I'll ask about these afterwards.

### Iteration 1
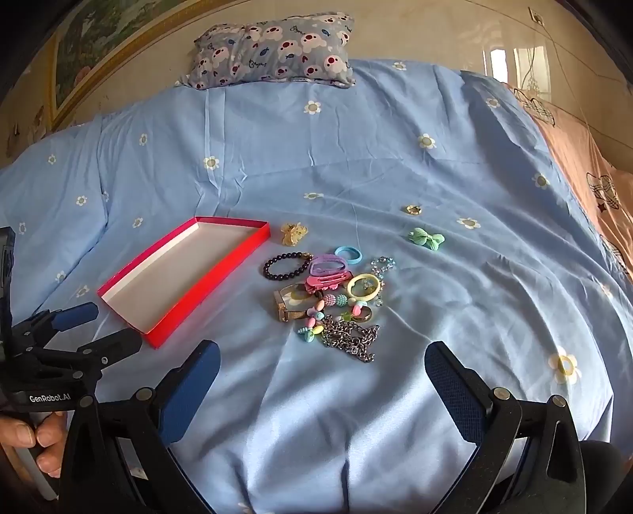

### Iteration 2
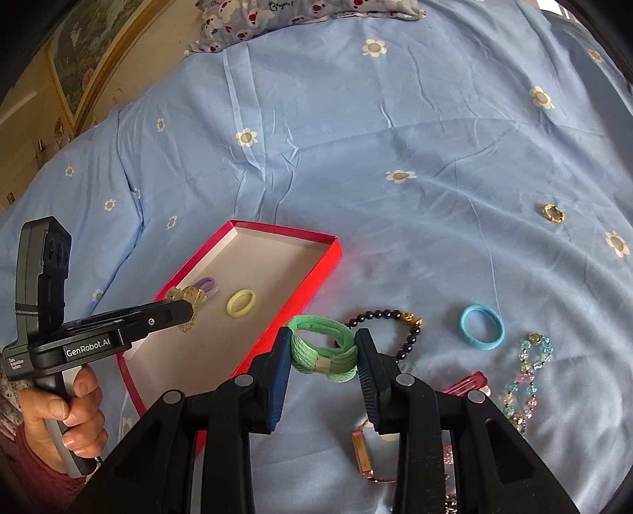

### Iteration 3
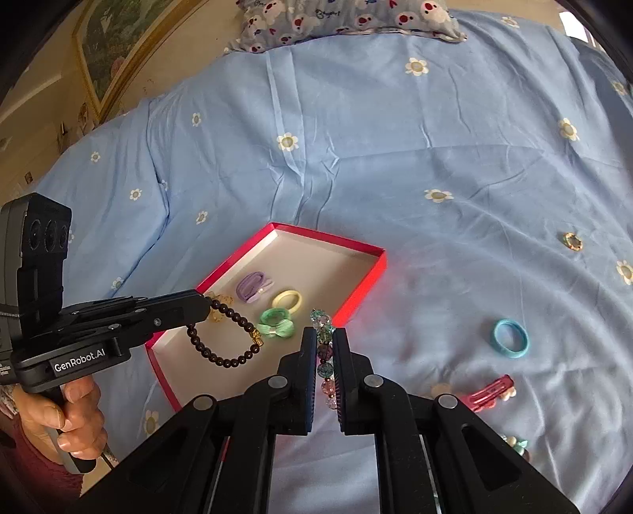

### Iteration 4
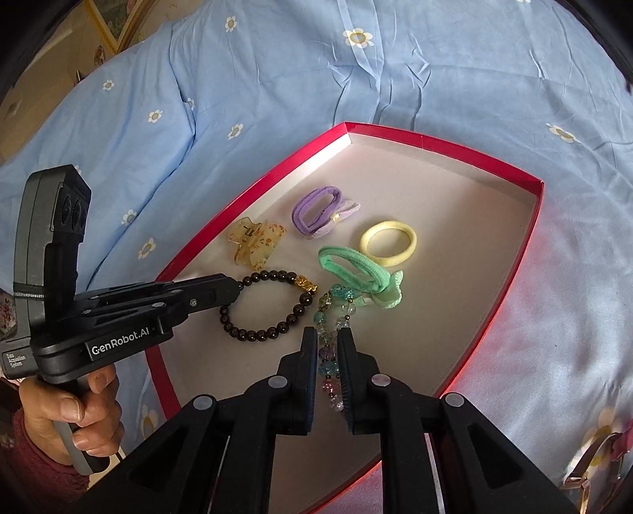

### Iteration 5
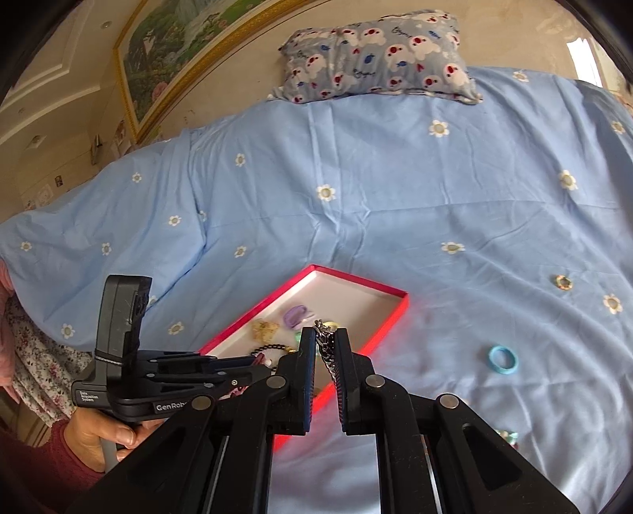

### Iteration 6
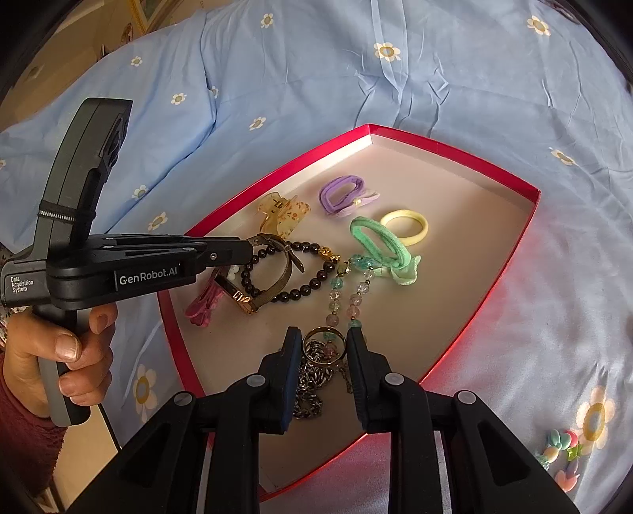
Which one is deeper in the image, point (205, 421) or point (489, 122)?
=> Point (489, 122).
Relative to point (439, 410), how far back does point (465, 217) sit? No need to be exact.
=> 0.11 m.
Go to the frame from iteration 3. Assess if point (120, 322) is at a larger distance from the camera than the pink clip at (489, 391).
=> No.
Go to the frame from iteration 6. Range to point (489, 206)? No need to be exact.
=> 0.17 m.
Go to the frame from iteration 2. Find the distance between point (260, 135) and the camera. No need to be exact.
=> 0.44 m.
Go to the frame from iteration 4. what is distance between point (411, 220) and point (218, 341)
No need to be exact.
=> 0.16 m.
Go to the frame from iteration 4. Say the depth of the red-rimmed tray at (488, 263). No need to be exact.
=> 0.12 m.
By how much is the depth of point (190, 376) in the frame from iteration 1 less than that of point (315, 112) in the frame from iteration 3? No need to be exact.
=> 0.36 m.
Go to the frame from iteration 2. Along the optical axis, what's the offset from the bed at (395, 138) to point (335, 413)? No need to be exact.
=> -0.20 m.
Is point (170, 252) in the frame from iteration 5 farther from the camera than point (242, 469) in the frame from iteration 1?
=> Yes.
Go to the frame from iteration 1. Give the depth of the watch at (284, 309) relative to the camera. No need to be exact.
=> 0.25 m.
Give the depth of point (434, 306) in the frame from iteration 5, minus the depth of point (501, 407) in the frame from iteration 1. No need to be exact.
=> 0.27 m.
